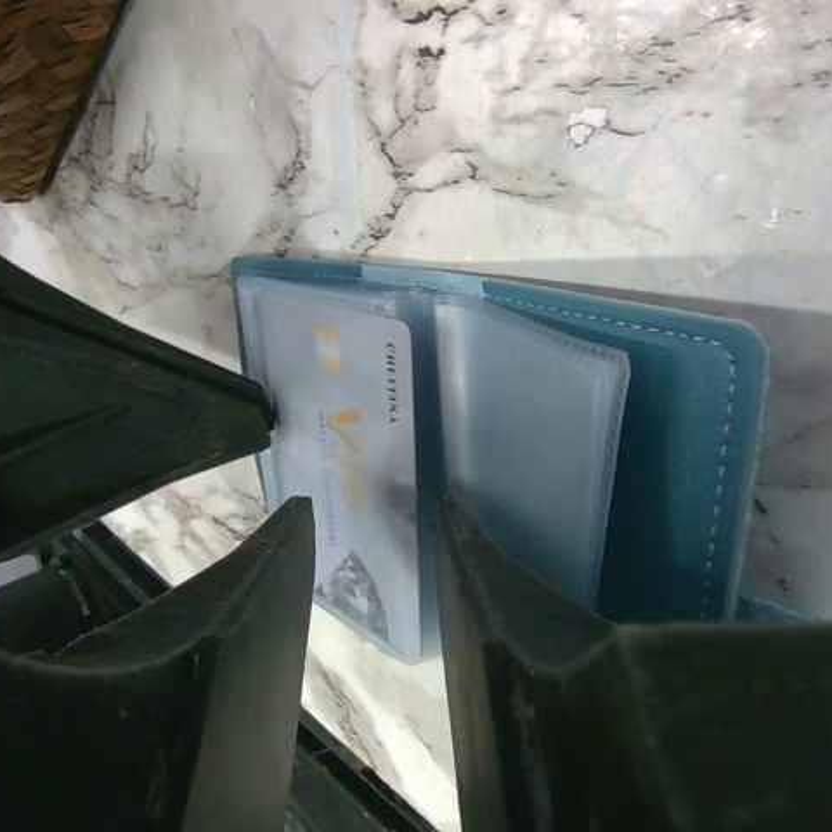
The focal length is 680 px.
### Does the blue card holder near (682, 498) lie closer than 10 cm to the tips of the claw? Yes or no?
Yes

